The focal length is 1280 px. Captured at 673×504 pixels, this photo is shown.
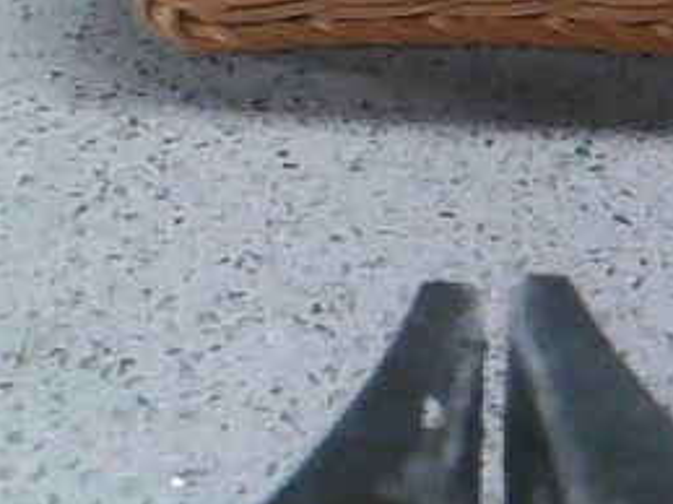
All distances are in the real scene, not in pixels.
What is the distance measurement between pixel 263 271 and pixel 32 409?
0.04 m

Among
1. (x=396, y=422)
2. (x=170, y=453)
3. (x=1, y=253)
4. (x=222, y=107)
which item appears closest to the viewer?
(x=396, y=422)

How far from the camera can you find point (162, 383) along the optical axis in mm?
176

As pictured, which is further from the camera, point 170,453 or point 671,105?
point 671,105

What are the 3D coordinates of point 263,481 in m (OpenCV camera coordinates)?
(-0.008, 0.028, 0.165)

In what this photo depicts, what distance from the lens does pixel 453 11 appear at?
217 millimetres

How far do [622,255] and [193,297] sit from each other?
0.06 meters

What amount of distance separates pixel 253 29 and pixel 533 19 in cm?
4.9

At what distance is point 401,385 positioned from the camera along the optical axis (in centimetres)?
9.2

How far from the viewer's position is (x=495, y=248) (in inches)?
7.63

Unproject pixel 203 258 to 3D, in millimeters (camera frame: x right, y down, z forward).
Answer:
(-19, 1, 192)

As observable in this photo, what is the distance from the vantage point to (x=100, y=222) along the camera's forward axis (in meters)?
0.20

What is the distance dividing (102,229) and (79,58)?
0.04 meters

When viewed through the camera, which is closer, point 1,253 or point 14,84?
point 1,253

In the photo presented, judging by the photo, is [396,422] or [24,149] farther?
[24,149]

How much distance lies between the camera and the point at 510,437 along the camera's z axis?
105 mm

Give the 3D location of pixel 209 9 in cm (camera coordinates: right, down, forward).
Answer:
(-2.2, -4.1, 21.8)

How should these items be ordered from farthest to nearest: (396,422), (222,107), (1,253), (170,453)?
(222,107), (1,253), (170,453), (396,422)

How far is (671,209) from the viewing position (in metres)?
0.20

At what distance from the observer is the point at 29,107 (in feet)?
0.71

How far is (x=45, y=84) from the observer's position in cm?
22.2

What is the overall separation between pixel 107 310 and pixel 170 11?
63 mm

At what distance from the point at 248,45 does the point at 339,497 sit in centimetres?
15.8
